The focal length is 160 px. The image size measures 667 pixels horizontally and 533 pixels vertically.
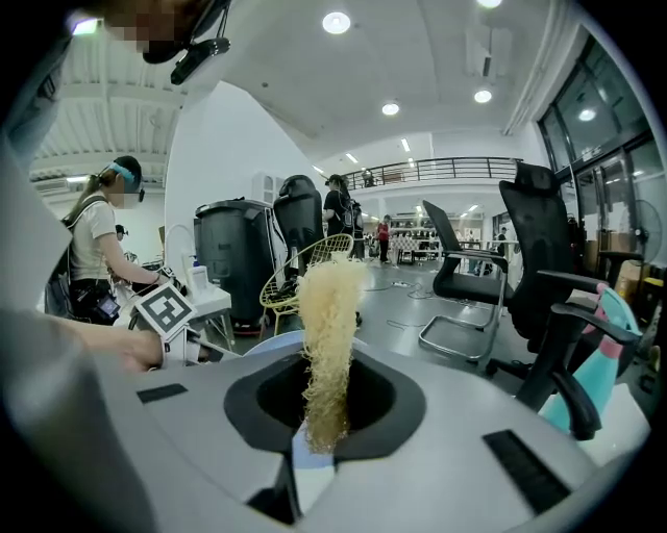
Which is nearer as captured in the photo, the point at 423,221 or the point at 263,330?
the point at 263,330

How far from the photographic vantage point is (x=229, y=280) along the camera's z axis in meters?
1.029

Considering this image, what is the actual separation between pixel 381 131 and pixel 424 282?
525.4 centimetres

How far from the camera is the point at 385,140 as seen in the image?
176.67 inches

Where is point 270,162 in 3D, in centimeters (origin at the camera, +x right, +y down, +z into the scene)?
(-114.2, -187.8, 248.3)

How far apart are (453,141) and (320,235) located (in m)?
5.850

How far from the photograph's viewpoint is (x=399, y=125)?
3884mm

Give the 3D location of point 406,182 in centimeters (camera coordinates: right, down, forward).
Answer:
(236.0, -263.1, 441.4)

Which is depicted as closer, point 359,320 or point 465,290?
point 465,290

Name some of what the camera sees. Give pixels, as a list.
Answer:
- sponge [327, 334]

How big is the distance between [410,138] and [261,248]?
610.8cm

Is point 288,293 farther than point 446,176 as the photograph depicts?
No

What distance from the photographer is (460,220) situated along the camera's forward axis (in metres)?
4.568

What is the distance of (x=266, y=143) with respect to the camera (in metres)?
2.343

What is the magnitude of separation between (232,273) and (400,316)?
56.89 inches

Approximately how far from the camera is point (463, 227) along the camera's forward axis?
14.838 ft

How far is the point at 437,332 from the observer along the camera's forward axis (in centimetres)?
103.7

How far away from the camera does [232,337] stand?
0.608 m
